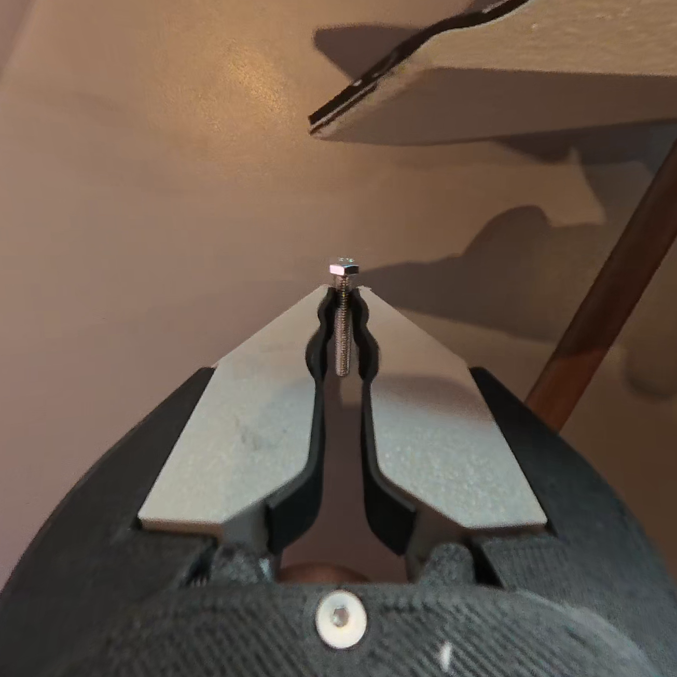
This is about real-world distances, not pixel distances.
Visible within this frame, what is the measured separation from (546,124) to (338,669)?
0.255 feet

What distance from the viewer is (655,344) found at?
17.1 centimetres

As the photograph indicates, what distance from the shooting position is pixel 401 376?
0.306 ft

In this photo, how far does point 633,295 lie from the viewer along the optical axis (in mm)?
167

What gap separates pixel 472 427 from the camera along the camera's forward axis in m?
0.081

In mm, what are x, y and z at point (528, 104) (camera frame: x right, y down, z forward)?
(28, -35, 61)

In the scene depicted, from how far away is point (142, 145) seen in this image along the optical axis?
0.147 meters

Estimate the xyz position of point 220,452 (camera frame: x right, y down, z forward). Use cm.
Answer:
(-2.1, 2.0, 7.6)

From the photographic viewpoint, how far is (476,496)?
68 millimetres

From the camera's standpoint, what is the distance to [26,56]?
0.141m

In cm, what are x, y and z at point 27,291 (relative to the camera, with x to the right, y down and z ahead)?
(-11.2, -1.7, 15.3)

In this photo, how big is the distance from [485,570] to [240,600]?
0.111 ft

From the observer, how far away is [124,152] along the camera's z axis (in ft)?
0.483

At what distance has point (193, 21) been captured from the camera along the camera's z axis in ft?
0.465
